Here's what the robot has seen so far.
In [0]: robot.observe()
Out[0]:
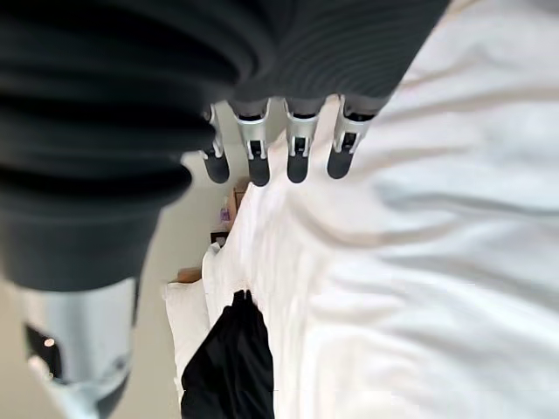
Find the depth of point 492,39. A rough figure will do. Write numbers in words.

Sixteen centimetres

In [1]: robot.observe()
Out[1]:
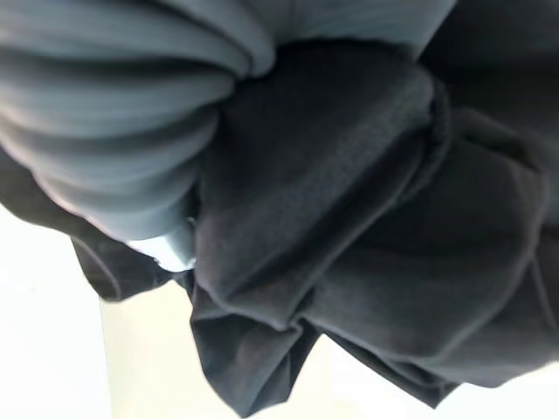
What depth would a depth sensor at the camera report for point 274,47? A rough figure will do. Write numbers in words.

Six centimetres

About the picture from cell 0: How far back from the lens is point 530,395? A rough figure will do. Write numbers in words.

Fifteen centimetres

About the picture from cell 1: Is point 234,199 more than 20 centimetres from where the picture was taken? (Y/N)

N

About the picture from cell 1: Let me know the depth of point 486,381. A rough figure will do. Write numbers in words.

Nine centimetres

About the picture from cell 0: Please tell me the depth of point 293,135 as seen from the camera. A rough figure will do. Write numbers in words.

Sixteen centimetres

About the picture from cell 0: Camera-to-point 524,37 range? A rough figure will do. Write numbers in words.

Sixteen centimetres

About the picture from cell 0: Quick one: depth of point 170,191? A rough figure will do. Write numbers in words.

Six centimetres

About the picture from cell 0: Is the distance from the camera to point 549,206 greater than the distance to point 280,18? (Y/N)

Y

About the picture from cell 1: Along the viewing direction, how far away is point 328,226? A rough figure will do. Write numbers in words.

Seven centimetres

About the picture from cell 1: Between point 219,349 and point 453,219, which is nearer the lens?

Point 453,219

